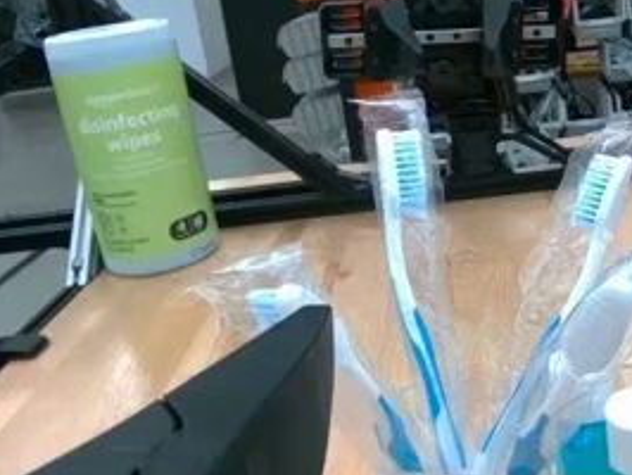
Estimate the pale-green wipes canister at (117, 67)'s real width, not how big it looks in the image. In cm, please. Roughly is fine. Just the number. 10
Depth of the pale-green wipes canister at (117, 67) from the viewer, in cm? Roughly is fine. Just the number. 61
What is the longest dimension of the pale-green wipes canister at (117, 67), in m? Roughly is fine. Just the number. 0.21
